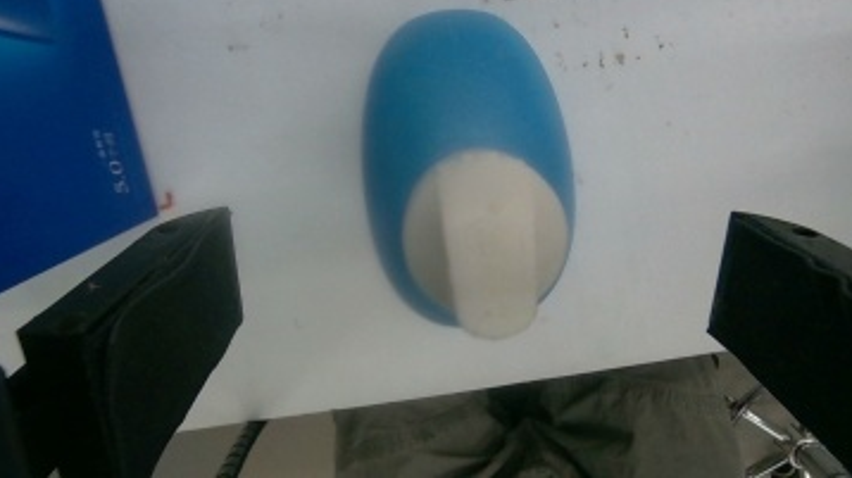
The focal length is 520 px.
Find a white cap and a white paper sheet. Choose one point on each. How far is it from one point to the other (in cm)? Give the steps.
White cap: pixel (470, 181), depth: about 9.9 cm
White paper sheet: pixel (727, 86), depth: about 28.5 cm
Offset in the image plane: about 17.0 cm
Depth offset = 28.5 - 9.9 = 18.6 cm
Straight-line distance = sqrt(offset in the image plane^2 + depth offset^2) = sqrt(17.0^2 + 18.6^2) = 25.2 cm
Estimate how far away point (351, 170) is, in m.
0.288
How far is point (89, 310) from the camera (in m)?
0.061
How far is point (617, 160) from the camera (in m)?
0.292
